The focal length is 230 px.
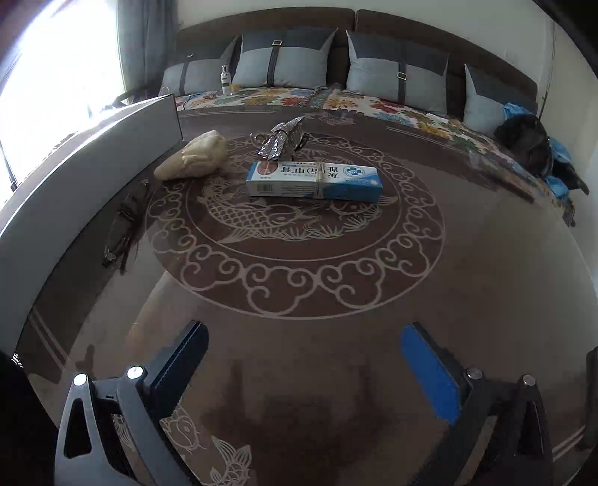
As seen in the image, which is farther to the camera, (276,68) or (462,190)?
(276,68)

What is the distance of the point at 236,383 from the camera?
0.410 ft

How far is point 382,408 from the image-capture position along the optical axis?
0.115 meters

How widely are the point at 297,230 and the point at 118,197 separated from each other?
27.9 centimetres

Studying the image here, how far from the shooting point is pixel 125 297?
0.513ft

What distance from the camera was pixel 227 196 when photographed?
24.0 cm

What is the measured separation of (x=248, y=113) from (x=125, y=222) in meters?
0.392

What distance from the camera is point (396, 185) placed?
0.868 ft

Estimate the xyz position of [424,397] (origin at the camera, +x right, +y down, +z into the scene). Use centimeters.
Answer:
(8.1, 9.4, 11.7)

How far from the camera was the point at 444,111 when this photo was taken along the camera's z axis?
0.867 metres

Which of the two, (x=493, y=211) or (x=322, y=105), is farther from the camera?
(x=322, y=105)

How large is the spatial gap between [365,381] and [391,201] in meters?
0.192

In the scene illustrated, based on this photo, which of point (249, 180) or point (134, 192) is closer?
point (249, 180)

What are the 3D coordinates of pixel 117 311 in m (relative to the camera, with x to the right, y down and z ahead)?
(-0.160, 0.047, 0.147)

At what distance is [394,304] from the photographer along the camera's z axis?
0.163m

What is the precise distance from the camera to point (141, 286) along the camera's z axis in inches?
6.47

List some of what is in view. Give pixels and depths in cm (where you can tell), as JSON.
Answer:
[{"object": "dark patterned bench", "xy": [299, 283], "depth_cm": 17.3}, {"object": "white box wall", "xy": [75, 179]}, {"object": "silver bow", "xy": [278, 140], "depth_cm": 23.6}]

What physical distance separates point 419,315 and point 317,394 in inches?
3.76
